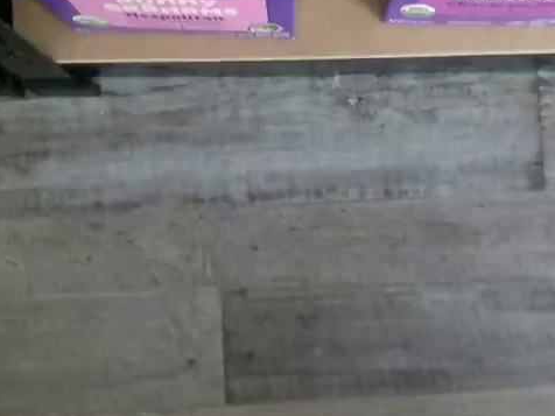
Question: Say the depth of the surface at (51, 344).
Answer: Looks like 51.6 cm.

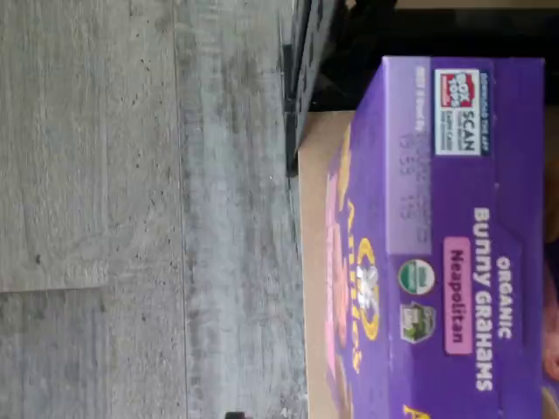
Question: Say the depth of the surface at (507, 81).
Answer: Looks like 15.2 cm.

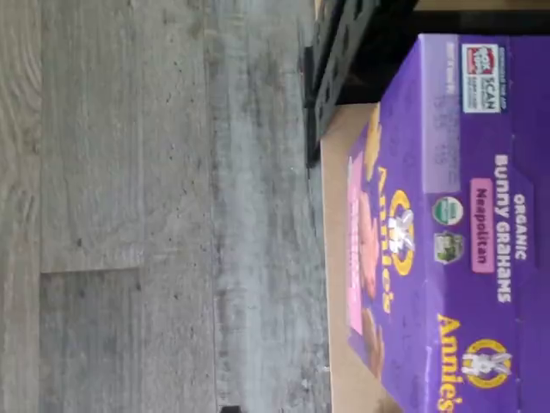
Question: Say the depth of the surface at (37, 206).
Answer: Looks like 44.1 cm.

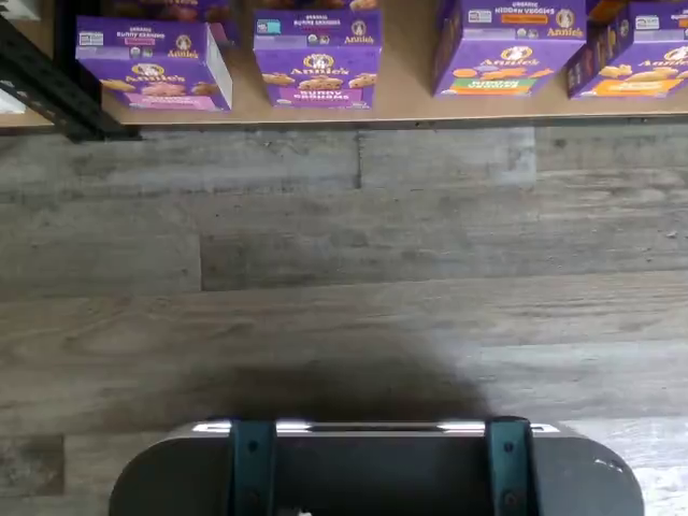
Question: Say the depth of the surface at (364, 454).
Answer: Looks like 61.1 cm.

